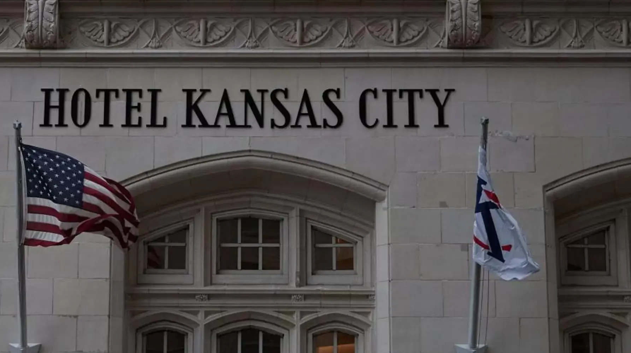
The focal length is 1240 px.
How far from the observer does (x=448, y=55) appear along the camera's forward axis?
46.3ft

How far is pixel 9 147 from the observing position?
45.1 ft

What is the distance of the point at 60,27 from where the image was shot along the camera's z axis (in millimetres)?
13959

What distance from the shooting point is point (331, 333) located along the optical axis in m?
14.2

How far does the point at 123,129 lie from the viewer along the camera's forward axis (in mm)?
13914

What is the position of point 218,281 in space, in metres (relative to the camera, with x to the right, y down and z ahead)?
(-1.12, 1.21, 14.22)

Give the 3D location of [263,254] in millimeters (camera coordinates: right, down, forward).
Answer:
(-602, 902, 14322)

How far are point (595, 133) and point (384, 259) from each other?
2.76 meters

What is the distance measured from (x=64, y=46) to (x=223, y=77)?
6.08ft

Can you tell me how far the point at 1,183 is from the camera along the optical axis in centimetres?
1365

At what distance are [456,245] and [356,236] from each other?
4.12ft

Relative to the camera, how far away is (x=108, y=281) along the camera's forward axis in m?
13.5

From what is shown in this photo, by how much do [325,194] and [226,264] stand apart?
4.60ft

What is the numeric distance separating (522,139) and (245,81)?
3.18 metres

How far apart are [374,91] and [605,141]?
2.62 meters

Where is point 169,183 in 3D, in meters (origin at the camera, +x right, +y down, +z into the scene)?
(-1.64, 0.08, 13.87)

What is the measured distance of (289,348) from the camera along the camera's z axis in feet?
46.0

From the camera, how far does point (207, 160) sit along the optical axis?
13850 millimetres
